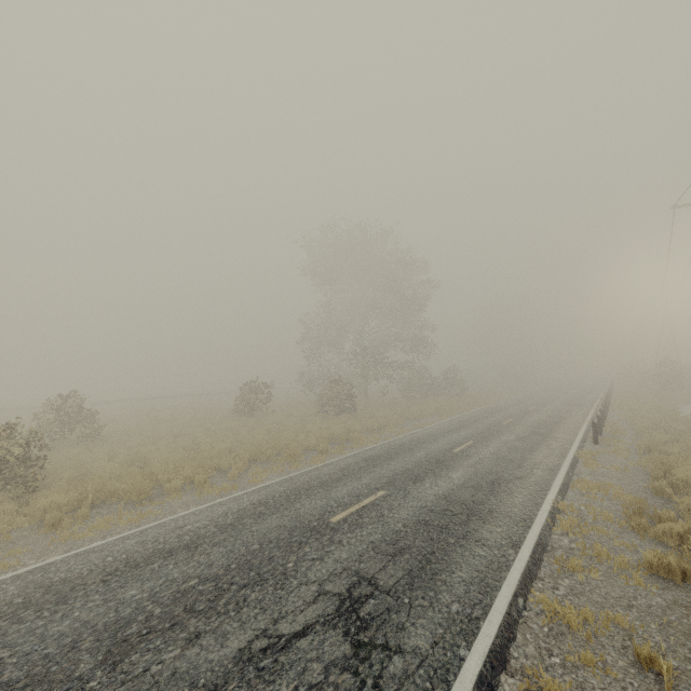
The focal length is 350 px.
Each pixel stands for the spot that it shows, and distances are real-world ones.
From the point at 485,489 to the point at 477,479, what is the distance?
0.77 meters

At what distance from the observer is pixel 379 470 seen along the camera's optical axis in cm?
1141

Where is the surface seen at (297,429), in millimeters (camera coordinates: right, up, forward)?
(-2814, -4901, 20234)

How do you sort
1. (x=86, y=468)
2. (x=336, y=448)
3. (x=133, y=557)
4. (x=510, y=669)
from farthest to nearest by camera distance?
(x=336, y=448)
(x=86, y=468)
(x=133, y=557)
(x=510, y=669)

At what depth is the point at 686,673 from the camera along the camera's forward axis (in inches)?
158

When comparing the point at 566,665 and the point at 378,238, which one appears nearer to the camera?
the point at 566,665

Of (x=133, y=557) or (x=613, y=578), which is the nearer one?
(x=613, y=578)

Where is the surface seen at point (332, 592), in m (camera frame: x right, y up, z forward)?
(-0.21, -3.75, 5.25)

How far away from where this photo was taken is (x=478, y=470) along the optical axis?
36.4ft

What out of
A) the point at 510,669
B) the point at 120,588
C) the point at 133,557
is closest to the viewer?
the point at 510,669

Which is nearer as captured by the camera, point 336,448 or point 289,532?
point 289,532

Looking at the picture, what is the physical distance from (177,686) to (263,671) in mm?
912

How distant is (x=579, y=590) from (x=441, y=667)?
3066 mm

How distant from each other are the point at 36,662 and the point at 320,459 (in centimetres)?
1038

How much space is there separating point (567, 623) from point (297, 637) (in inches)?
147

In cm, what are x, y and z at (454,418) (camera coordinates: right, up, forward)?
(715, -481, 2278)

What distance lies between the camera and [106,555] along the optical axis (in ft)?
21.8

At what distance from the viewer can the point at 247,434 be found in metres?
19.7

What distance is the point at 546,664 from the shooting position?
4184 millimetres

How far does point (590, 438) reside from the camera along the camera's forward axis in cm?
1611
